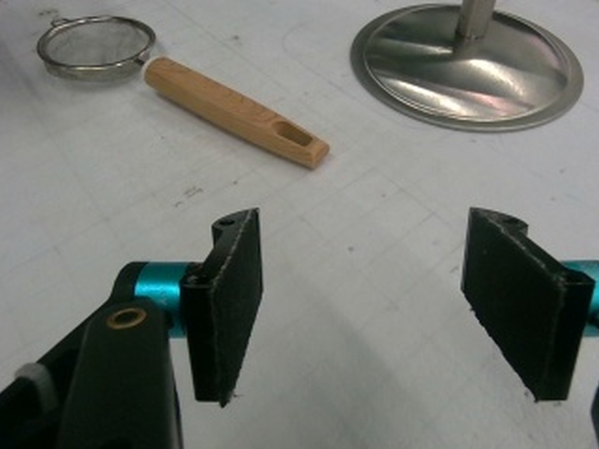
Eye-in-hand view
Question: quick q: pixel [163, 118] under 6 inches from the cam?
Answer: no

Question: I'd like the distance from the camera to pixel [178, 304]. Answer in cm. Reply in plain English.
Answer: In this image, the depth of pixel [178, 304] is roughly 7.4 centimeters.

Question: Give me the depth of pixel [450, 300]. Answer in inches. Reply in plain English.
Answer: Pixel [450, 300] lies at roughly 6.3 inches from the camera.

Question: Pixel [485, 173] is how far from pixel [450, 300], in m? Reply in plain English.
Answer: The straight-line distance between pixel [450, 300] and pixel [485, 173] is 0.077 meters.

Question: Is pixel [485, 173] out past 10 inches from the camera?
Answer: no

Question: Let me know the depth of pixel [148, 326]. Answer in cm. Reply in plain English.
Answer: From the viewpoint of this photo, pixel [148, 326] is 6.4 centimeters away.

